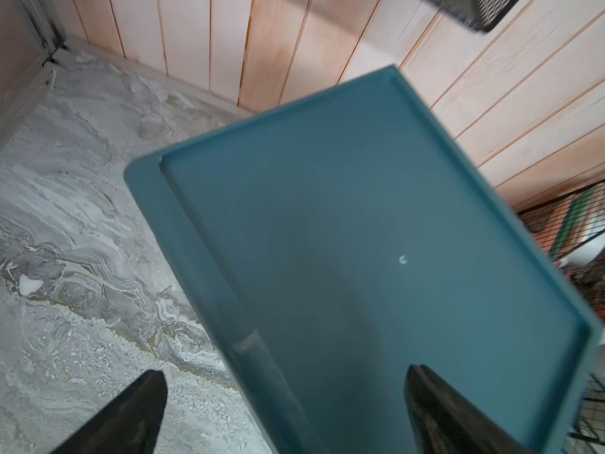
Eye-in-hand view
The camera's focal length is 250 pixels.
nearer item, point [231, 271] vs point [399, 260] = Point [231, 271].
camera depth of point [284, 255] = 11 centimeters.
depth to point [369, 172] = 14 centimeters.
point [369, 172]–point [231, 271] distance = 9 centimeters.
